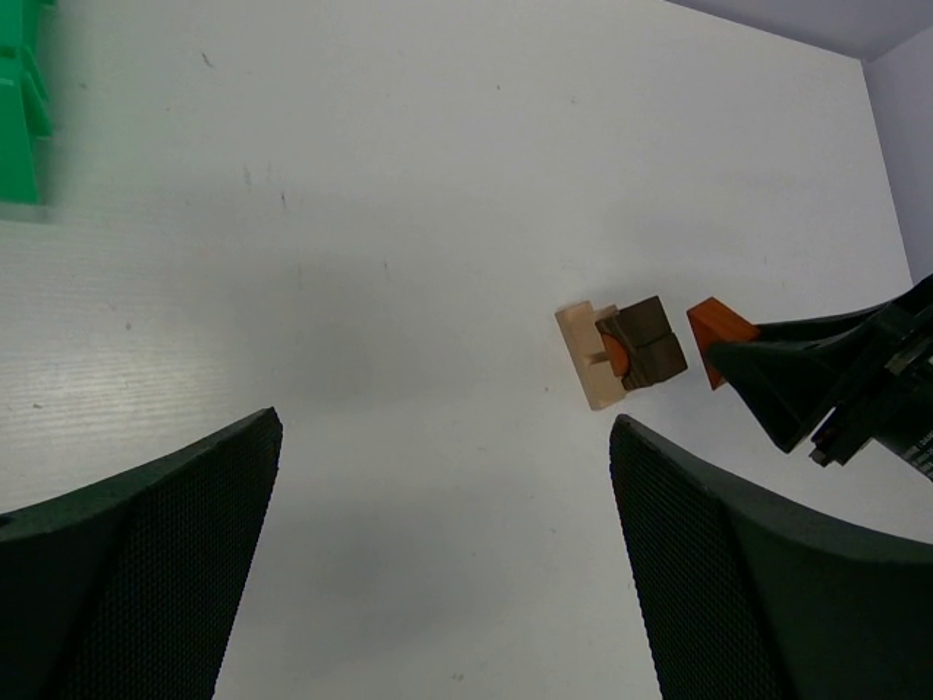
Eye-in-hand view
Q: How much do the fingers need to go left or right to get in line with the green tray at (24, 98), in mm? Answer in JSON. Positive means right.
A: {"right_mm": -232}
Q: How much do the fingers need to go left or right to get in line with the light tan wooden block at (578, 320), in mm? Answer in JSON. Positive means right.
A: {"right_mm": 97}
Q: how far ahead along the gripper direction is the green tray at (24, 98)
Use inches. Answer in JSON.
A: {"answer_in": 8.3}
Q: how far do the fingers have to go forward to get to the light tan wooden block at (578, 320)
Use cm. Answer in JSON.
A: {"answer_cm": 24.2}
